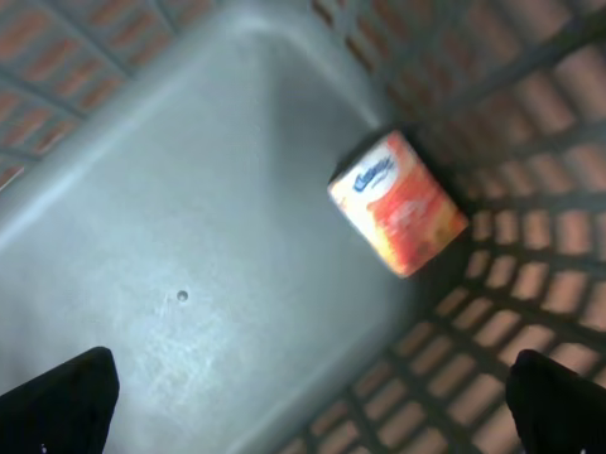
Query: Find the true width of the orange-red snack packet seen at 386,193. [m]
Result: 0.074 metres
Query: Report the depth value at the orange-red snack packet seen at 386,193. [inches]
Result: 9.6 inches
